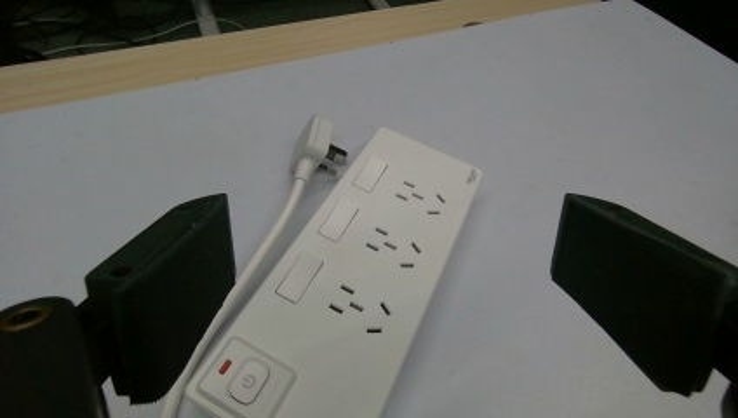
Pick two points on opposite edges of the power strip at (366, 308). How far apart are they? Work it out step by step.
True span ≈ 8.6 cm
Opposite edges: (287, 249), (411, 342)
Apparent span = √((411 - 287)² + (342 - 249)²) = 155 px
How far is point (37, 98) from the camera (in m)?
0.327
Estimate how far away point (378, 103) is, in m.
0.341
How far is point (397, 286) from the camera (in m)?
0.214
